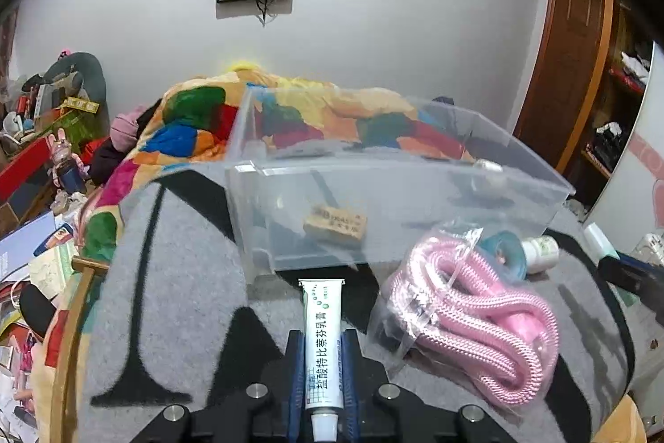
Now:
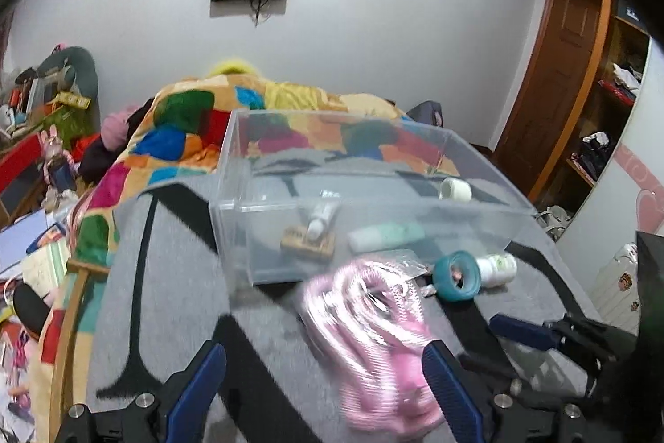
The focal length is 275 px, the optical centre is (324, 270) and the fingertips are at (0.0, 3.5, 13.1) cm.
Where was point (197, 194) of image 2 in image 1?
[210, 179]
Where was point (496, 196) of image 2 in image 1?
[530, 177]
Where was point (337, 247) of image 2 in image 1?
[367, 231]
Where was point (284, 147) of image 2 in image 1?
[299, 140]
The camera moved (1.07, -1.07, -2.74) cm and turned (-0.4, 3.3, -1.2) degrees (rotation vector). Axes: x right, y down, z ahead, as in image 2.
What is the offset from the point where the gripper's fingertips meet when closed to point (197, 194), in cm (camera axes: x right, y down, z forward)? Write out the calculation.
Same point in image 1: (210, 179)
Lens distortion: significant, but it mostly cancels in the depth
With the camera's turn undone = (210, 179) rotated by (0.4, -3.3, 1.2) degrees = (193, 172)
Shift in y = 172 − 194 = -22 px
Pixels from centre = 172 − 270 = -98 px
Depth = (focal length × move down − pixels from centre × move ahead) / shift = (275 × (-1.07) − (-98) × (-2.74)) / (-22) = (-294.25 − 268.52) / (-22) = -562.77 / (-22) = 25.6 cm
Right of the camera ≈ -13.2 cm
Down from the camera ≈ -7.9 cm
Offset = (right, down, depth) − fingertips = (-13.2, -7.9, 25.6) − (0.0, 3.5, 13.1) = (-13.2, -11.4, 12.5) cm
If I closed now, would that point be between the fingertips? no
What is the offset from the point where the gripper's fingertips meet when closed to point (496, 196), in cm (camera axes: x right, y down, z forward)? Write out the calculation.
Same point in image 1: (530, 177)
Lens distortion: too large to triangulate
Depth ≈ 23.2 cm
Right of the camera ≈ 17.6 cm
Down from the camera ≈ -7.6 cm
Offset = (right, down, depth) − fingertips = (17.6, -7.6, 23.2) − (0.0, 3.5, 13.1) = (17.6, -11.1, 10.1) cm
If I closed now, would that point be between the fingertips? no
